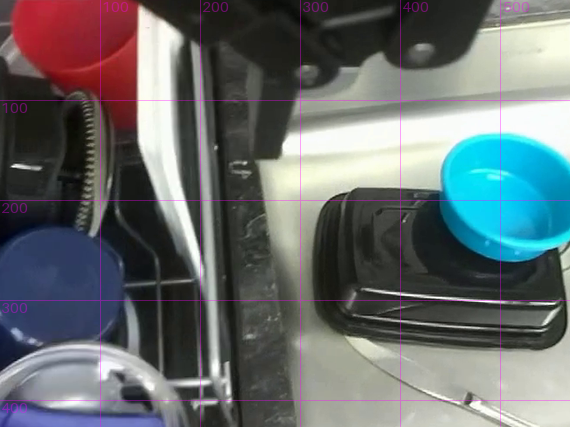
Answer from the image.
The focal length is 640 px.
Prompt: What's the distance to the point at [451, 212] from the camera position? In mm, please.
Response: 568 millimeters

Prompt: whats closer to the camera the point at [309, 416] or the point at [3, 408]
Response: The point at [3, 408]

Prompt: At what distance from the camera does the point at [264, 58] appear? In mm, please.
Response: 111 millimeters

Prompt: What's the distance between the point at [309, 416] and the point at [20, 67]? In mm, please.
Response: 372 millimeters

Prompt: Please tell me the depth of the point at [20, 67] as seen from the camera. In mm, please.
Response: 350 millimeters

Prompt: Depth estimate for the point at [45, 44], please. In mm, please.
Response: 335 millimeters

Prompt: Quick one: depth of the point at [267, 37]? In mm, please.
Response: 104 millimeters

